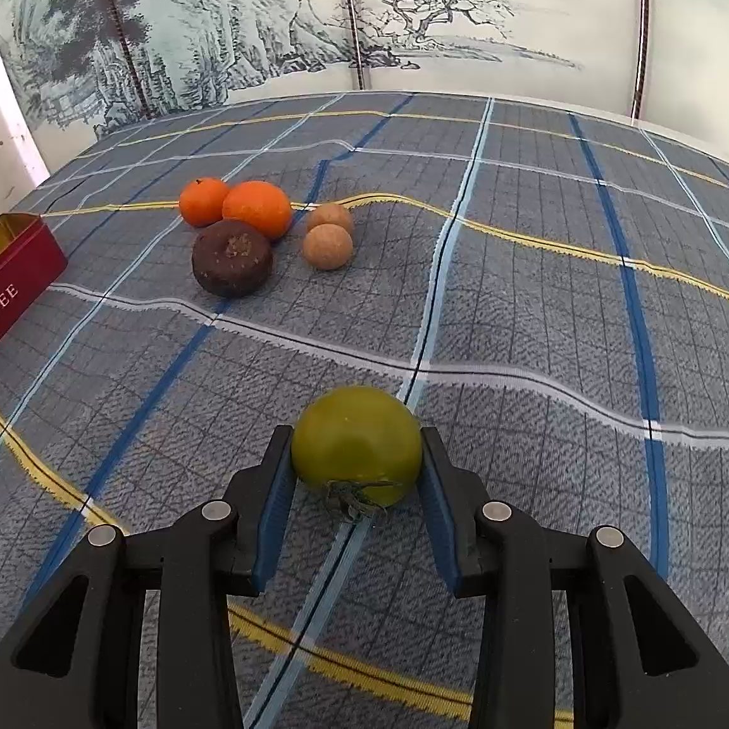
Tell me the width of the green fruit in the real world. 3.8 cm
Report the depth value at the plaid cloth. 17.1 cm
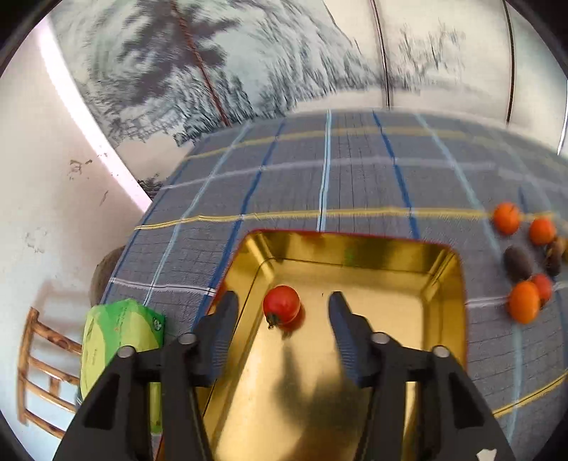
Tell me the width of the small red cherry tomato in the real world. 3.0 cm
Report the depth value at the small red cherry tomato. 16.2 cm
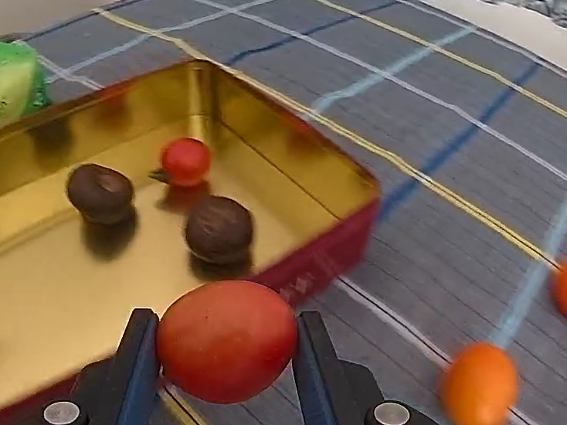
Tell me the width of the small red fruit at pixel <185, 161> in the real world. 3.0 cm
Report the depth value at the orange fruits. 17.1 cm
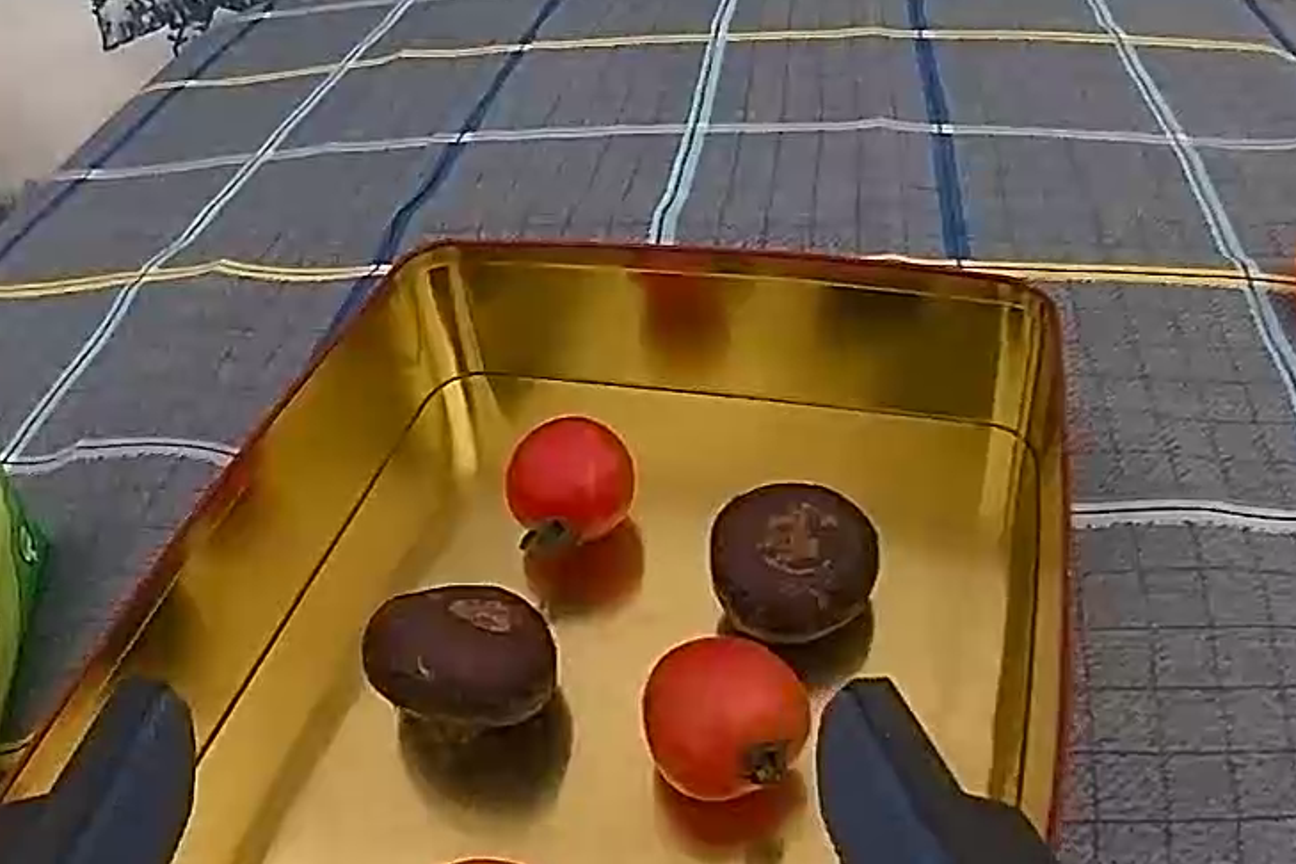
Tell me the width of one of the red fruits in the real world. 3.2 cm
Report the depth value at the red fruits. 19.6 cm
